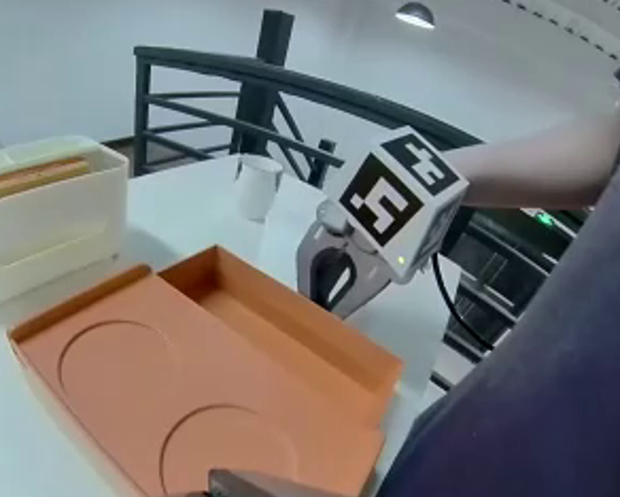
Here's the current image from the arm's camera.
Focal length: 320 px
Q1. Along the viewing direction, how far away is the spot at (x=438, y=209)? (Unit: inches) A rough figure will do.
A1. It's about 9 inches away.

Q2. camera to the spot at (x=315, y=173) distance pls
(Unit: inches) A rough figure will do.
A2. Maybe 122 inches.

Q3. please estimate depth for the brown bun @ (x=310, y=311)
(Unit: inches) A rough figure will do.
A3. I can't spot any brown bun.

